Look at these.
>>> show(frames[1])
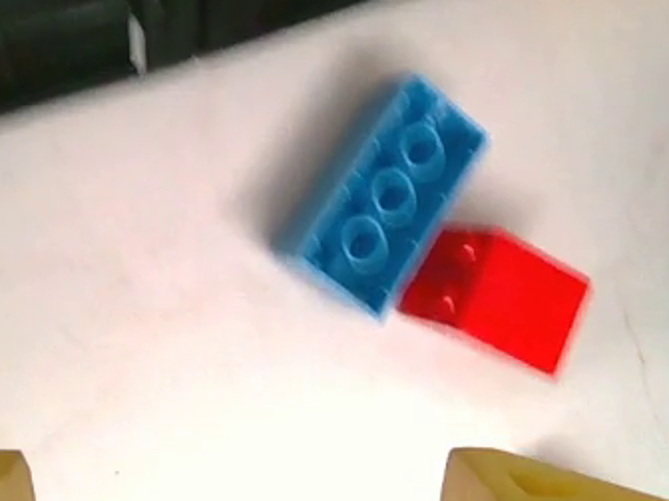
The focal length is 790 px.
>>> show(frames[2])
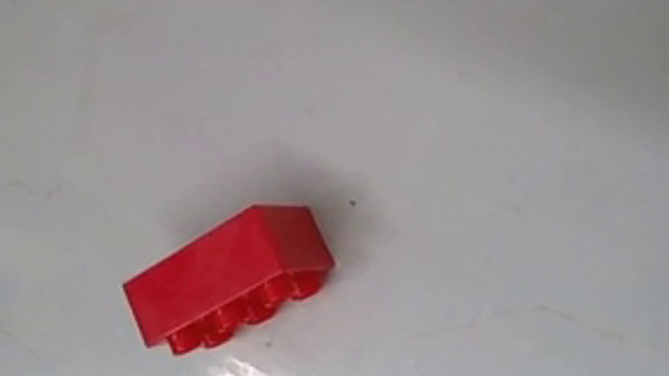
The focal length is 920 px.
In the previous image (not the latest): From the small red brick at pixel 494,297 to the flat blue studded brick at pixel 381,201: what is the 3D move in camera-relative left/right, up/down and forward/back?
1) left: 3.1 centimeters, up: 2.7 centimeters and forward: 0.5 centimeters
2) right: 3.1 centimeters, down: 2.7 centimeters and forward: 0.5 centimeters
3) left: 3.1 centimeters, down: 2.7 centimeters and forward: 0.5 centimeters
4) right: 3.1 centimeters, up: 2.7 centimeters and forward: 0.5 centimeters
1
